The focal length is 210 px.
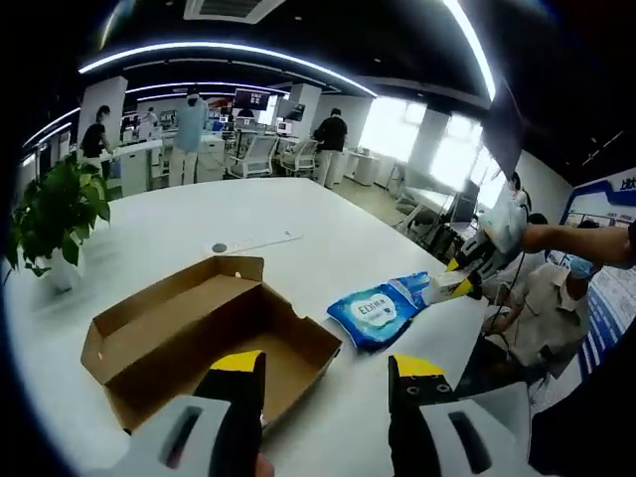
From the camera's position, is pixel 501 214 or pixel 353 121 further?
pixel 353 121

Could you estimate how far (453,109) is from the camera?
291.1cm

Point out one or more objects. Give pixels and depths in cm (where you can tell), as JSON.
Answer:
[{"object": "open brown shoe box", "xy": [199, 328], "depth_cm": 23.2}, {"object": "potted plant", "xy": [51, 214]}, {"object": "round white table", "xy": [299, 214], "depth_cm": 75.8}, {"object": "seated person", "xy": [542, 308]}]

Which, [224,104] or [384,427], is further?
[224,104]

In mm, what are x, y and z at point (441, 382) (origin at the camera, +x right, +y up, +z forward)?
(54, -59, 76)

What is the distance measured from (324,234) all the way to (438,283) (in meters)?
0.427

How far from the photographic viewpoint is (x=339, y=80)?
369.8cm

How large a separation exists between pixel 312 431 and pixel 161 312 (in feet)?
0.972

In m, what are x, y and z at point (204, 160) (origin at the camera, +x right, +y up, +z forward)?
(-1.654, 1.311, 2.230)

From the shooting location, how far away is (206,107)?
1.669m

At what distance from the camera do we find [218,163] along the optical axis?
7.896 feet

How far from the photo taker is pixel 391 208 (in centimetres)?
351.3

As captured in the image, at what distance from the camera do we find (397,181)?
4234 millimetres

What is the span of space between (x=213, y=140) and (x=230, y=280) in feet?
9.172

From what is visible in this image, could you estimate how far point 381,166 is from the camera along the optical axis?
14.559 ft

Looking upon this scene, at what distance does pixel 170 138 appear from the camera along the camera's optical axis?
173.1 cm

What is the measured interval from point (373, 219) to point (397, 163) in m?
4.015

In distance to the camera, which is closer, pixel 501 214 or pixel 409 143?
pixel 501 214
